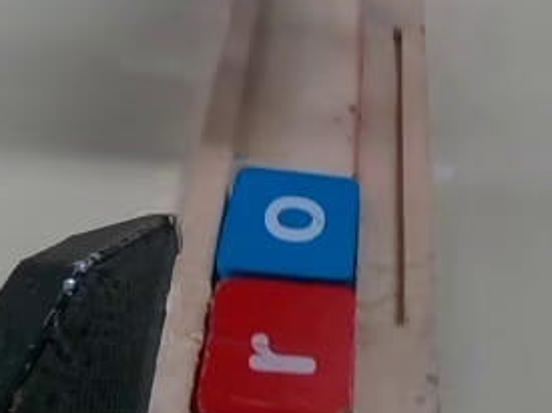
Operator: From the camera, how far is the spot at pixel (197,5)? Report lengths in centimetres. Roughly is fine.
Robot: It's about 25 cm away.
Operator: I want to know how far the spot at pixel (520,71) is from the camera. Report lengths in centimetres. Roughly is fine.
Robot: 23 cm or so.
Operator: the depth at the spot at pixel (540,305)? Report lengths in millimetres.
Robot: It's 182 mm away.
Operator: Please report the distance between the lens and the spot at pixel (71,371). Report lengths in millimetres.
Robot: 74 mm from the camera.
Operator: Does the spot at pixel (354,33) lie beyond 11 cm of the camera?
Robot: Yes
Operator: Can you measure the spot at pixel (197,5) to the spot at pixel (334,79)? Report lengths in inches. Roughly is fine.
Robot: Approximately 2 in.
